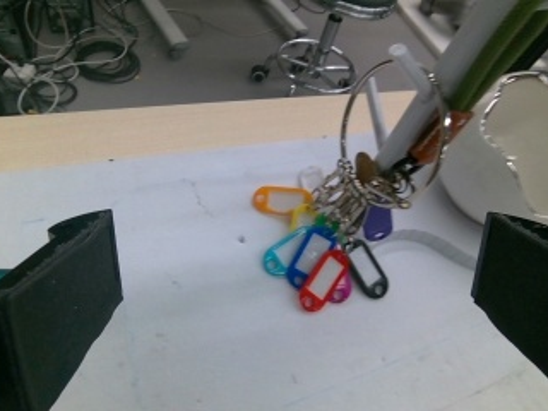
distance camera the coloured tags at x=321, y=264 26.2 cm
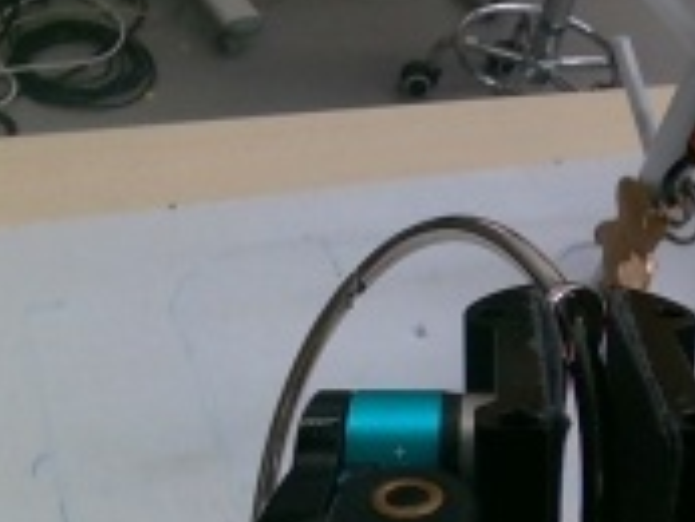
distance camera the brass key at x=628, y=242 33.2 cm
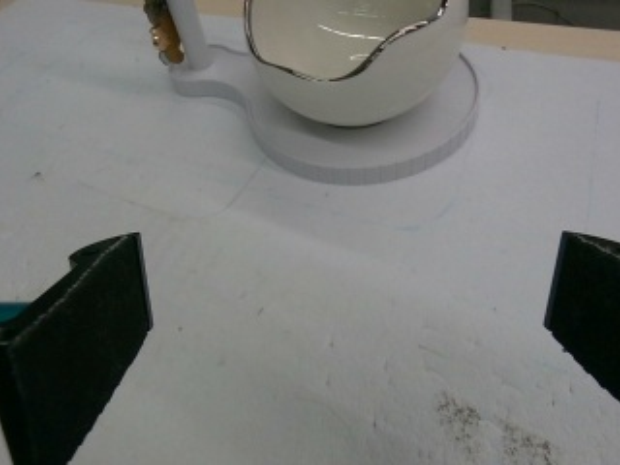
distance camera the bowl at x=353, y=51 30.6 cm
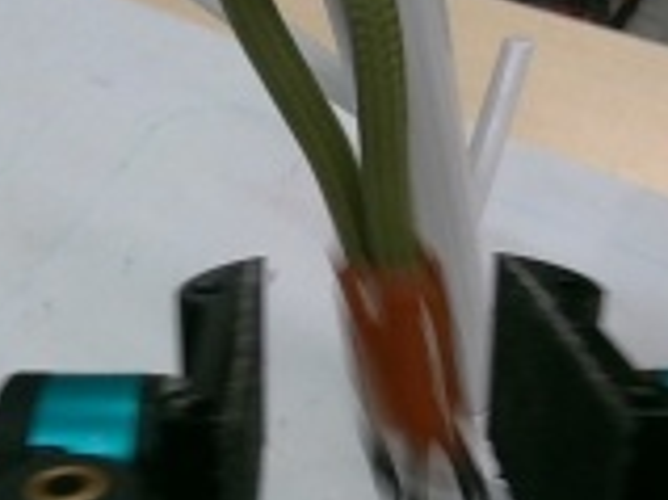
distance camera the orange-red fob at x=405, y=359 12.0 cm
